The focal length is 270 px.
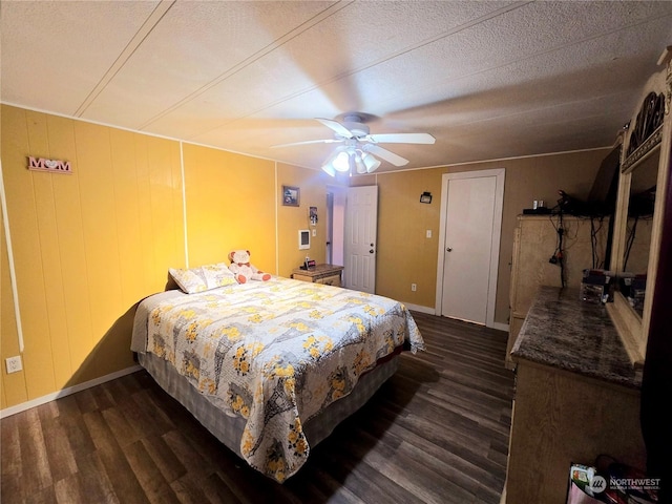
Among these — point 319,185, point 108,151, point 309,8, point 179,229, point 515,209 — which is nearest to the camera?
point 309,8

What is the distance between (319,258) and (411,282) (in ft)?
5.16

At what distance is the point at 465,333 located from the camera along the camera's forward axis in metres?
3.56

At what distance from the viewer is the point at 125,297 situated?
102 inches

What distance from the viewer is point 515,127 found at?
2352mm

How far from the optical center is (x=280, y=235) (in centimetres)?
396

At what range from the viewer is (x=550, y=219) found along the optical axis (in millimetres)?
2451

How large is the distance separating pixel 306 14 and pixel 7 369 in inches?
122

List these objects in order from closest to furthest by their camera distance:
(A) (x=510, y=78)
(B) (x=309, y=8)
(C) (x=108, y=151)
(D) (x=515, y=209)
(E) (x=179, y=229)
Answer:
(B) (x=309, y=8) < (A) (x=510, y=78) < (C) (x=108, y=151) < (E) (x=179, y=229) < (D) (x=515, y=209)

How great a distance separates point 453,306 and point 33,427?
4.48 metres

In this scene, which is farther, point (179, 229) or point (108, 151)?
point (179, 229)

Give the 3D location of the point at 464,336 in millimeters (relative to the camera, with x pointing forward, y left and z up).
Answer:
(3469, -1653, -1086)

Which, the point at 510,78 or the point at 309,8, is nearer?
the point at 309,8

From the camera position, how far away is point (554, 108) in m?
1.93

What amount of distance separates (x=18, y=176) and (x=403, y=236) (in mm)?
4283

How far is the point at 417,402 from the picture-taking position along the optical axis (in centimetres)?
223

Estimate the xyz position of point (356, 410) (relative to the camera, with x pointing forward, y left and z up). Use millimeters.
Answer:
(2023, -153, -1185)

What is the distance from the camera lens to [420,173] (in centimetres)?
420

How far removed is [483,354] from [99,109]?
4.22 metres

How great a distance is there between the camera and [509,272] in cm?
357

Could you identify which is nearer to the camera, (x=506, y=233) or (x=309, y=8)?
(x=309, y=8)

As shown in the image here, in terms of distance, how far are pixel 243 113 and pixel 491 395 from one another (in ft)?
10.2

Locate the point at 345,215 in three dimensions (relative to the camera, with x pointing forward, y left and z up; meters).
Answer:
(5.05, -0.19, 0.68)
